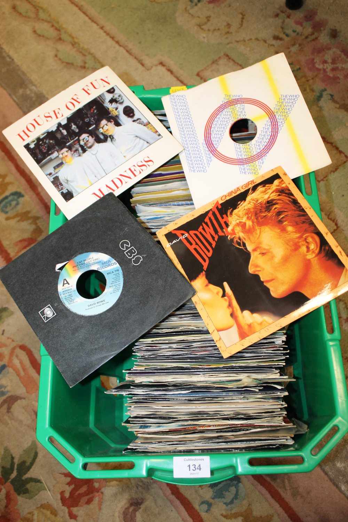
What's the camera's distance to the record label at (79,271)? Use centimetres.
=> 70.2 centimeters
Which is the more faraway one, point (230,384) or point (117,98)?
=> Point (117,98)
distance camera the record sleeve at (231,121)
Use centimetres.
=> 76.0 centimeters
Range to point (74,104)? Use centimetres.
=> 77.9 centimeters
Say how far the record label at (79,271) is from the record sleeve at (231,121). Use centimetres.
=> 30.5 centimeters
